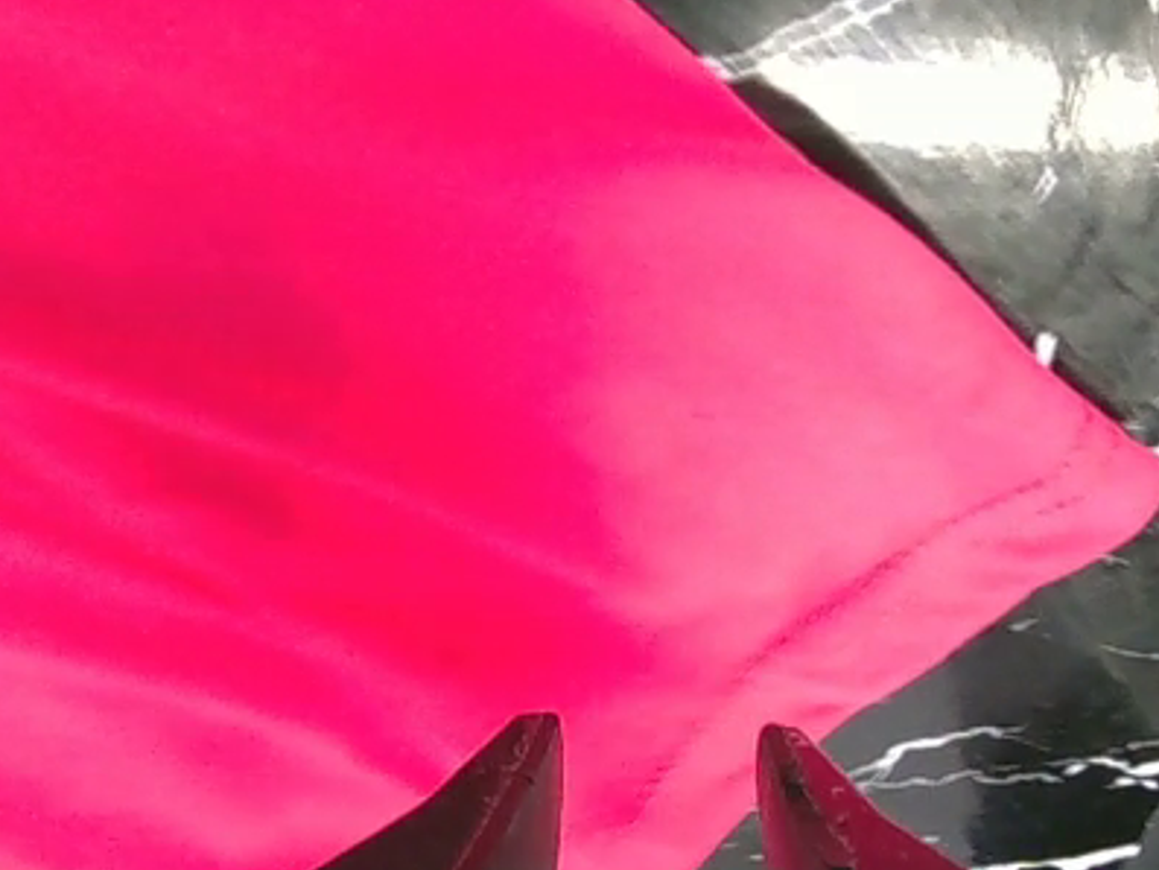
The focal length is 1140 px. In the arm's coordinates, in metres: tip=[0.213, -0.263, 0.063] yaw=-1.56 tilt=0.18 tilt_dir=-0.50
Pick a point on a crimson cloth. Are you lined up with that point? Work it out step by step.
Crimson cloth: at (302, 354)
Going straight down, the gripper lands at: (638, 545)
Error right in the image: about -0.047 m
Error up in the image: about 0.035 m
Image right, in the arm's axes = (cos(yaw), sin(yaw)) = (cos(-1.56), sin(-1.56)) = (0.011, -1.000)
Image up, in the arm's axes = (-sin(yaw), cos(yaw)) = (1.000, 0.011)
Move = error right * image right + error up * image up = -0.047 * (0.011, -1.000) + 0.035 * (1.000, 0.011) = (0.034, 0.047) m
New position = tip + move = (0.213, -0.263) + (0.034, 0.047) = (0.247, -0.216) m
Length of the move = sqrt(0.034^2 + 0.047^2) = 0.058 m
Lined up (within 0.02 m)? 0.058 >= 0.02, so no
